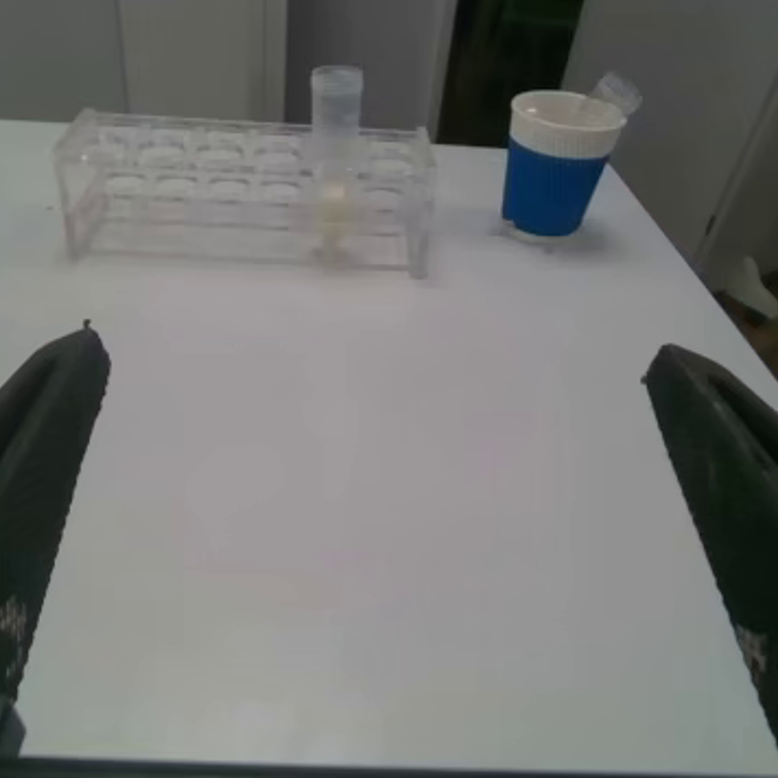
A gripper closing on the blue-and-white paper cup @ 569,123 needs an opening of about 6 cm.
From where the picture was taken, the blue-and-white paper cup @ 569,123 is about 50 cm away.
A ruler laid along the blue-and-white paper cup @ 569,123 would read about 10 cm.
